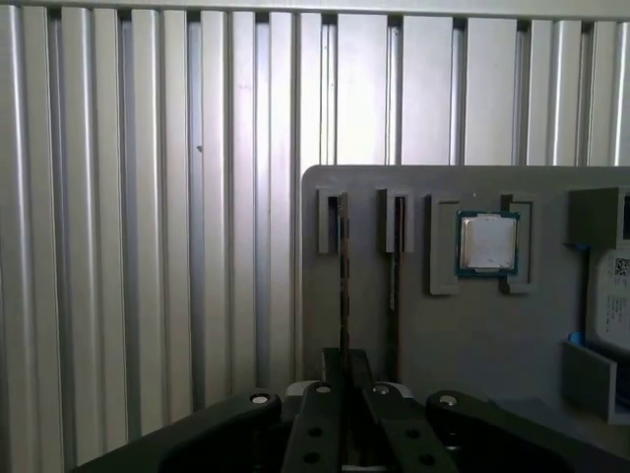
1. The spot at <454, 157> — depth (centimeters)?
23.5 centimeters
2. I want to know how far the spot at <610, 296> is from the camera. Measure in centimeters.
21.3 centimeters
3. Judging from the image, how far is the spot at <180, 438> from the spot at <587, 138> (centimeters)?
27.0 centimeters
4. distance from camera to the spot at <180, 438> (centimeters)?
8.7 centimeters
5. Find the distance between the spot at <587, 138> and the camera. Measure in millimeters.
236 millimeters
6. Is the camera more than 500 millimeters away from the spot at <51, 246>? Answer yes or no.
No
